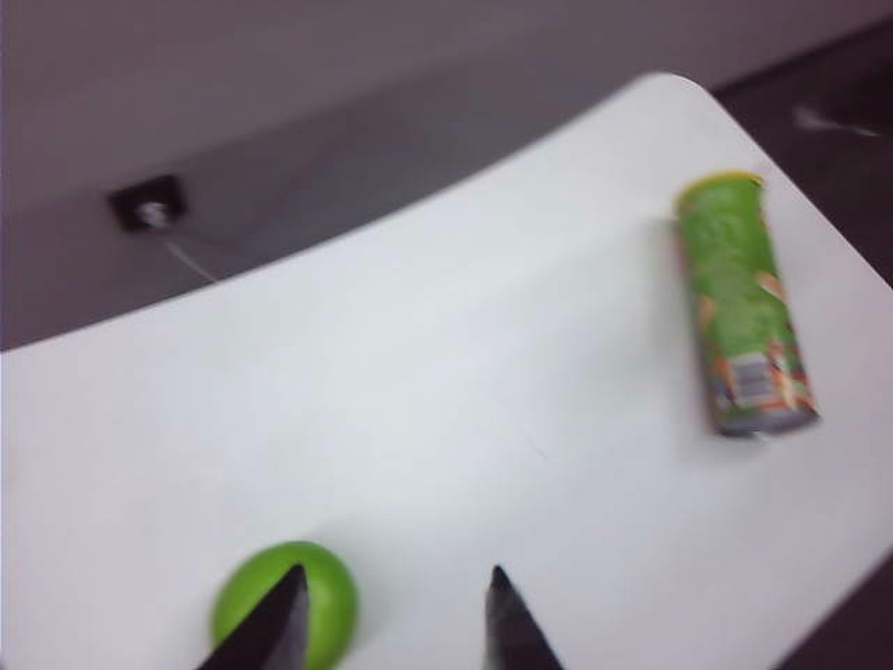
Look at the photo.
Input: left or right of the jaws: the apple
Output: left
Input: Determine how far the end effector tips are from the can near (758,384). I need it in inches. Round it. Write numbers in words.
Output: seventeen inches
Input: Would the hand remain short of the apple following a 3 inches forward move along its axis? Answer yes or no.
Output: yes
